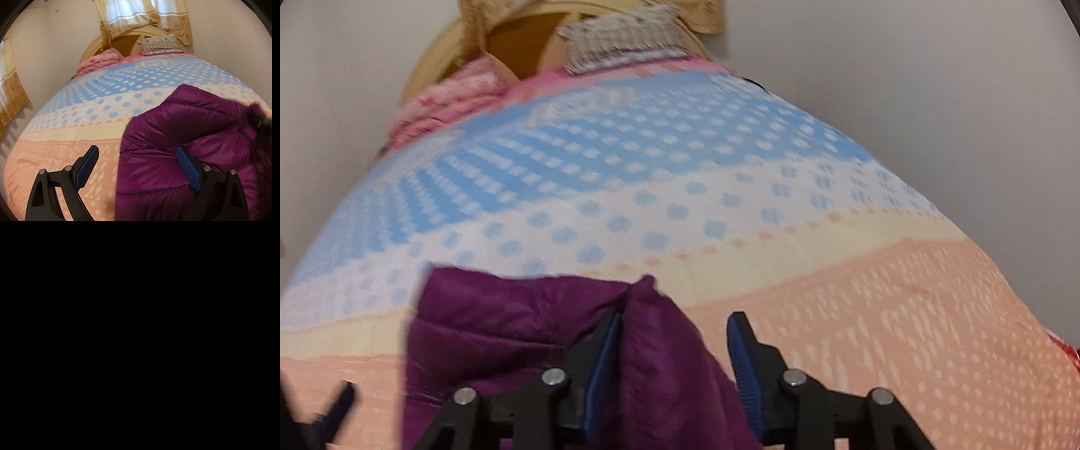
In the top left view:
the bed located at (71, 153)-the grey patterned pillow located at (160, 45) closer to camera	bed
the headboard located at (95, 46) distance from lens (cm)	131
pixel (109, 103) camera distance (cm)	37
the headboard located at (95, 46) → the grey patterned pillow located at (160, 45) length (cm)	101
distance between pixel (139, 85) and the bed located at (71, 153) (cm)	37
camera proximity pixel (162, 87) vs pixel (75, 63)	pixel (162, 87)
